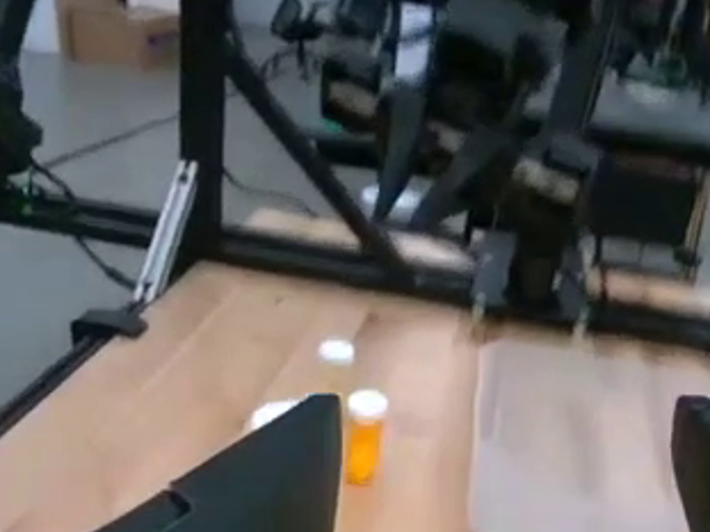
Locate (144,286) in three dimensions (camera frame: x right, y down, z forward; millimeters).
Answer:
(-196, 20, 730)

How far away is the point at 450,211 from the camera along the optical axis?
446mm

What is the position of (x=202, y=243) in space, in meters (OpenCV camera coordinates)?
(-0.159, -0.023, 0.815)

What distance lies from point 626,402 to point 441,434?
0.185 m

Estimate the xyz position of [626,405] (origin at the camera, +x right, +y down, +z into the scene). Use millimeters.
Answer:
(242, 124, 629)

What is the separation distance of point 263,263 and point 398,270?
14.6cm

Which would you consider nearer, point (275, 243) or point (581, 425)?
point (581, 425)

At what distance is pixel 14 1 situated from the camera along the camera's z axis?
2.507 ft

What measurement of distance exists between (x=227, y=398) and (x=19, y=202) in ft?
1.367

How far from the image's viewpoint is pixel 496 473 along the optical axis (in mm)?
464

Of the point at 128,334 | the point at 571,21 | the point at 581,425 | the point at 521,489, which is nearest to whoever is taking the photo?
the point at 521,489

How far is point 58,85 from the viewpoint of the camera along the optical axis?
4380 mm

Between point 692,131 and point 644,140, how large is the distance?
0.082 meters

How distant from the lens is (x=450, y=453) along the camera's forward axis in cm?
55.1

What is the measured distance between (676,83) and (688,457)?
4.921 ft

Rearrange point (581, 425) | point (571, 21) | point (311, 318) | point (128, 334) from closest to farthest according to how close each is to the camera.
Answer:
1. point (571, 21)
2. point (581, 425)
3. point (128, 334)
4. point (311, 318)

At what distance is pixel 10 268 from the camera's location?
8.104ft

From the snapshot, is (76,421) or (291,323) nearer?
(76,421)

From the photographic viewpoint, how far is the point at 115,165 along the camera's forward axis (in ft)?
11.008

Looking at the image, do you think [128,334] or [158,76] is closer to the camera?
[128,334]

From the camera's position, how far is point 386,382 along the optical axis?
2.084 feet

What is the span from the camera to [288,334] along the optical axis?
27.38 inches

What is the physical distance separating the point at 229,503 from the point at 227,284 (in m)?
0.715
